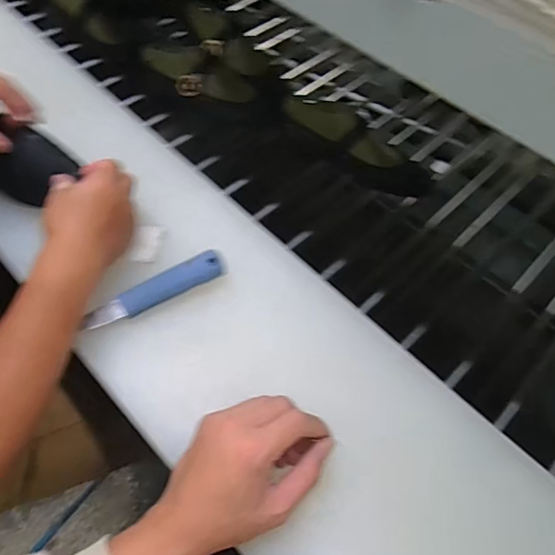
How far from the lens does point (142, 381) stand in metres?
0.456

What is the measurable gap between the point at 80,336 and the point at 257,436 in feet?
0.708

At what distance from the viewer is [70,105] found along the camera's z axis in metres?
0.660

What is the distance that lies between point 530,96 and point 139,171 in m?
0.611

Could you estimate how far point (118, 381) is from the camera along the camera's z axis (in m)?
0.447

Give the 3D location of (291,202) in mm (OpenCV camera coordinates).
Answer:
(27, -152, 944)

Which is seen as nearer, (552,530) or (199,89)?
(552,530)

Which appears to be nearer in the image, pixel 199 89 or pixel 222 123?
pixel 199 89

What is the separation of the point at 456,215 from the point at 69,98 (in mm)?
704

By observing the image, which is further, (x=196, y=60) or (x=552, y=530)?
(x=196, y=60)

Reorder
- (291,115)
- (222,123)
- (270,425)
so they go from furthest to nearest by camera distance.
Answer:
(222,123), (291,115), (270,425)

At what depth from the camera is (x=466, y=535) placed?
1.384 feet

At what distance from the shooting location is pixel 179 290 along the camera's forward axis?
0.498 m

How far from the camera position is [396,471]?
467 millimetres

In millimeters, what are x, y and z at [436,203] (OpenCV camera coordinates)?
(310, -144, 913)

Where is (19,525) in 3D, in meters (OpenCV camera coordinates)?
(-0.579, 0.556, 1.049)

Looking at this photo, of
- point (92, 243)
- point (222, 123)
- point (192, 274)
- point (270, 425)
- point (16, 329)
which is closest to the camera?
point (270, 425)

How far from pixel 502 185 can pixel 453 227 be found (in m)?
0.126

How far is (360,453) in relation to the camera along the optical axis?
1.583ft

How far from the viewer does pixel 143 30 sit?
88.4cm

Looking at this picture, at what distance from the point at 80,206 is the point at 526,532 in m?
0.496

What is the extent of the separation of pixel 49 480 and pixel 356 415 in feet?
1.300

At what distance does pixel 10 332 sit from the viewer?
0.401 m
